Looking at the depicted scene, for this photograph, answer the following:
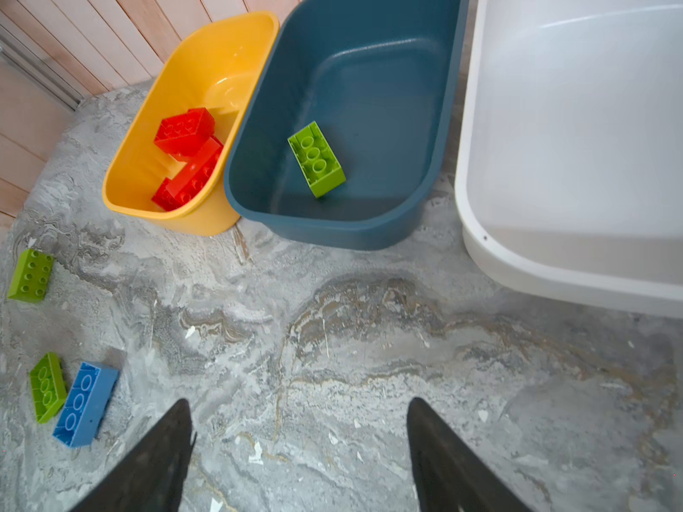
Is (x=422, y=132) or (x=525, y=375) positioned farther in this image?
(x=422, y=132)

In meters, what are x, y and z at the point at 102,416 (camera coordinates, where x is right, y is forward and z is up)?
(-0.242, 0.259, -0.152)

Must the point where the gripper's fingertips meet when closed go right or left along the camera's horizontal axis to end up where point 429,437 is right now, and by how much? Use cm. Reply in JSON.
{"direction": "right", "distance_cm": 3.7}

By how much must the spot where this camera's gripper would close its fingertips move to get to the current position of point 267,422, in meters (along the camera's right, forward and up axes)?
(-0.046, 0.125, -0.072)

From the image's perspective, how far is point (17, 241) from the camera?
0.427m

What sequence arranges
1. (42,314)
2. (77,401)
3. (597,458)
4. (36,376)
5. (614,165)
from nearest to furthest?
(597,458), (614,165), (77,401), (36,376), (42,314)

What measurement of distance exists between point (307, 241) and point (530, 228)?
0.536 ft

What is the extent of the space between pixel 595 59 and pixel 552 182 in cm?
10.7

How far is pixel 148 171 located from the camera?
1.010 feet

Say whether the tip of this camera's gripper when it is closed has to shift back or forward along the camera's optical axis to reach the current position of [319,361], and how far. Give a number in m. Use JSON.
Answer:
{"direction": "forward", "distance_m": 0.132}

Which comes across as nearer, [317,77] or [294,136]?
[294,136]

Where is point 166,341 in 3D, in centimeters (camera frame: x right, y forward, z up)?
(-18.0, 27.2, -8.2)

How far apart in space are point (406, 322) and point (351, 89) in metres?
0.238

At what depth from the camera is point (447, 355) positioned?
208mm

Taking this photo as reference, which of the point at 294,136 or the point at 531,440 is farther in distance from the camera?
the point at 294,136

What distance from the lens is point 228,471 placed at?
214 mm

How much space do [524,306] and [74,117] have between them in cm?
83.3

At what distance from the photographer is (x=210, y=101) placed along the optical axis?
37.4cm

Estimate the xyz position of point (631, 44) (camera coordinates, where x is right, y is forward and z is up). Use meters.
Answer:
(0.217, 0.250, 0.150)

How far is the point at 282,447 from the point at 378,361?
0.309 ft

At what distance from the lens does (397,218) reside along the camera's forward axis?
182 mm

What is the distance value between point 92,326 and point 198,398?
0.617ft

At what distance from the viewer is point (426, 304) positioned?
223 mm

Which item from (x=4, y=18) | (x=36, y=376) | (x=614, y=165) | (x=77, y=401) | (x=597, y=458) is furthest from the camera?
(x=4, y=18)

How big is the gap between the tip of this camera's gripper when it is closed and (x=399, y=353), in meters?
0.133

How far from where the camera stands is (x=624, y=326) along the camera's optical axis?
7.57 inches

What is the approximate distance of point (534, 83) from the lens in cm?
25.9
